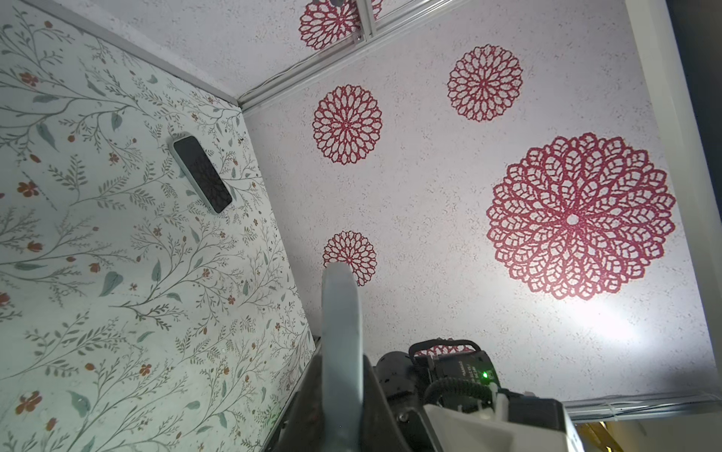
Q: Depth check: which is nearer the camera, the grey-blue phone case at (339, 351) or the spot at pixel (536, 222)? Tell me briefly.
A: The grey-blue phone case at (339, 351), it seems.
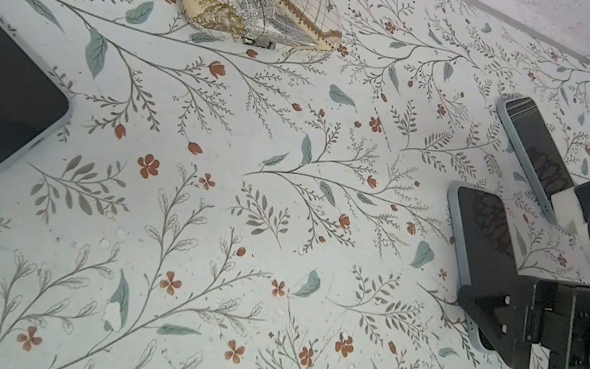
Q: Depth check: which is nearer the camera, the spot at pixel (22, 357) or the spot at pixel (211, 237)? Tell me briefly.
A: The spot at pixel (22, 357), it seems.
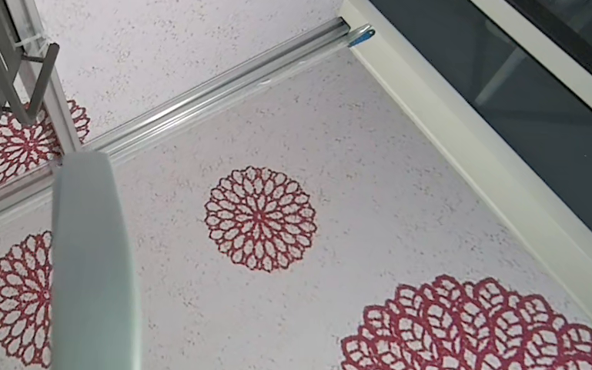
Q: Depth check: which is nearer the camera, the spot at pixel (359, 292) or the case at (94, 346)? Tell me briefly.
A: The case at (94, 346), it seems.
